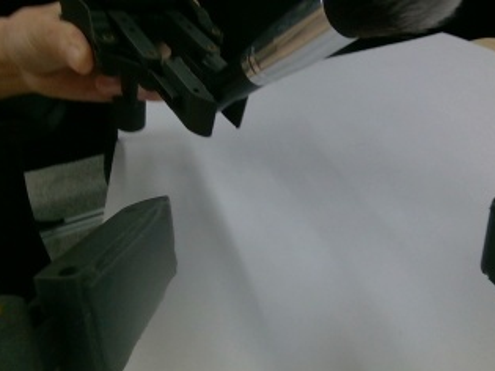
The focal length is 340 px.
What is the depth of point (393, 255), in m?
0.22
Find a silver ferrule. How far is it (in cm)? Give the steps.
Pixel: (302, 38)
Edges: (278, 22), (304, 66)
Size in the image = √((304 - 278)² + (66 - 22)²) = 51 px
Real size ≈ 1.9 cm
Depth = focal length · real size / size in the image = 340 · 1.9 / 51 = 12.7 cm
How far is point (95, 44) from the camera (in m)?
0.18
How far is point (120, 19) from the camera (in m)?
0.19
